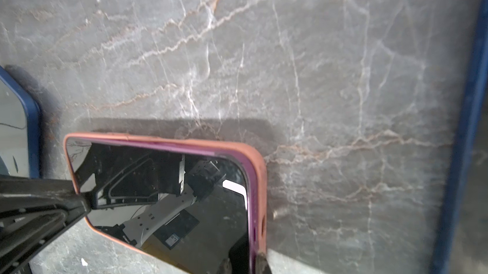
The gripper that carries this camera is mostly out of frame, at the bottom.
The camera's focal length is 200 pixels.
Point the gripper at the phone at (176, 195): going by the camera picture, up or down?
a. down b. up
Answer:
b. up
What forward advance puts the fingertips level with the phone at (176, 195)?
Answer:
1 inch
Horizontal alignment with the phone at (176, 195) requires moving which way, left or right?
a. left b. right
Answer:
a. left
